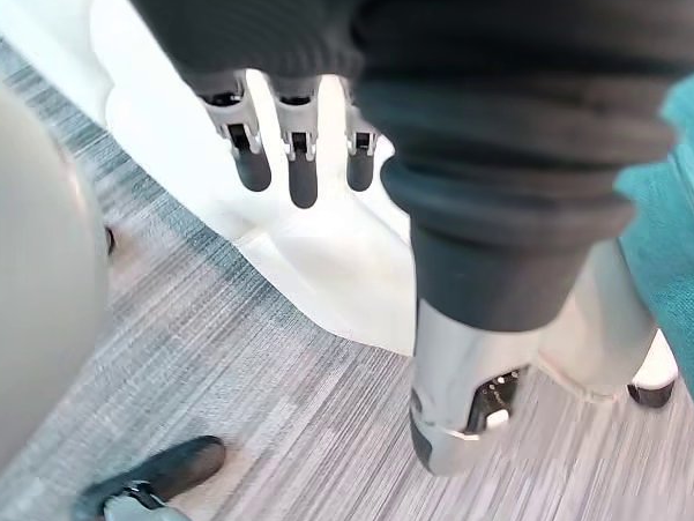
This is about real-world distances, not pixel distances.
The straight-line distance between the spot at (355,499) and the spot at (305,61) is 29.0 inches.
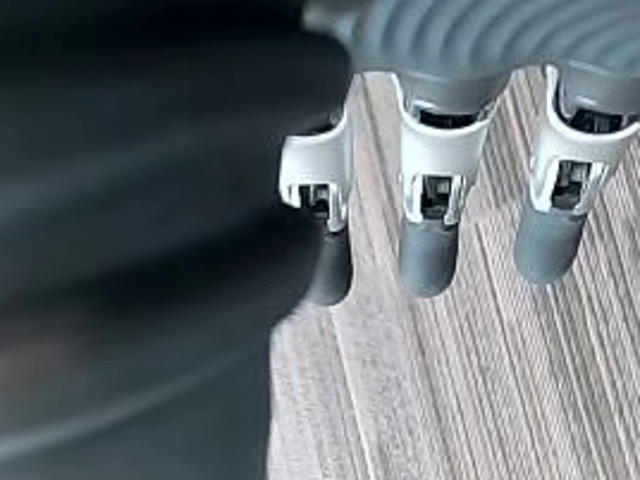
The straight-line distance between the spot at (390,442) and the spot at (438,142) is 22.7 inches.
